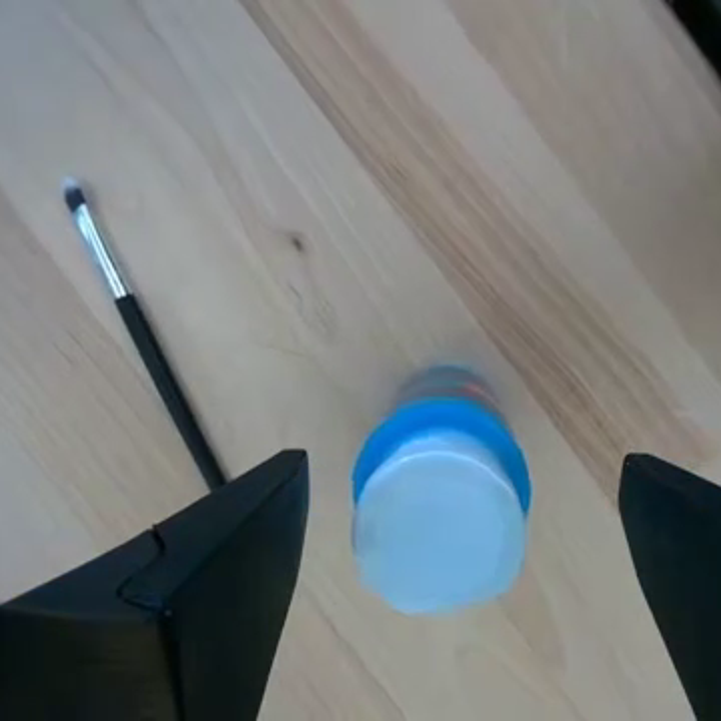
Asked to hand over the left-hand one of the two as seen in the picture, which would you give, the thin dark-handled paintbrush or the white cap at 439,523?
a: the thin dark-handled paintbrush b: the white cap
a: the thin dark-handled paintbrush
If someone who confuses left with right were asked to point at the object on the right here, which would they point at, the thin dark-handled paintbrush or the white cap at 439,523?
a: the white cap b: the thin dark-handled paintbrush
b: the thin dark-handled paintbrush
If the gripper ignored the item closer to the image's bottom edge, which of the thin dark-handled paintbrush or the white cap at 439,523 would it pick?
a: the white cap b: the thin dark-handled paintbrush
b: the thin dark-handled paintbrush
